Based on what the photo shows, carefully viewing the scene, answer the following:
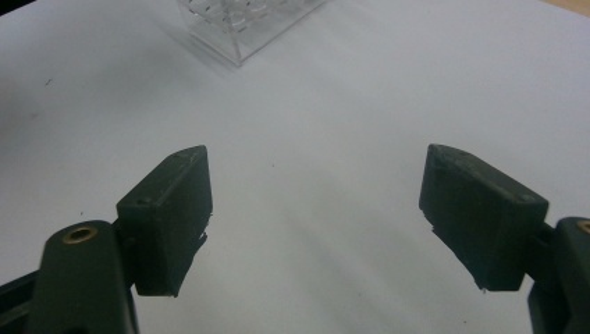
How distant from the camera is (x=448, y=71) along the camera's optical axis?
241 millimetres

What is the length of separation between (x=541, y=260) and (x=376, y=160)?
5.45 inches

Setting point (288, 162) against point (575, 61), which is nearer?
point (288, 162)

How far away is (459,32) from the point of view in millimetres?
263

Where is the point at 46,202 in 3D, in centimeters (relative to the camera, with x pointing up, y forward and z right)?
(-2.4, 21.1, -17.4)

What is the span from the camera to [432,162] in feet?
0.314

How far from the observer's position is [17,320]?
57 millimetres

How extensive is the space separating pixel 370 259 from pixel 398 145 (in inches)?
3.26

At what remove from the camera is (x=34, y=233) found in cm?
20.0

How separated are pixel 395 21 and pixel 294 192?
0.640ft

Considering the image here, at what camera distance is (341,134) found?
0.219 m

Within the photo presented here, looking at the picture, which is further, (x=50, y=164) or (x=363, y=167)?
(x=50, y=164)

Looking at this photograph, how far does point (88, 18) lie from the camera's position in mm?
322

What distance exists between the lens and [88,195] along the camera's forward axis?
21.1cm

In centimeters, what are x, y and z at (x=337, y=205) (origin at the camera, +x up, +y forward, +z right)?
(-2.4, 19.2, 2.7)

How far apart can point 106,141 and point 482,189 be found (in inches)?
9.91

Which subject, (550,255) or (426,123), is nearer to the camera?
(550,255)

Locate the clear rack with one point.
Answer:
(242, 27)
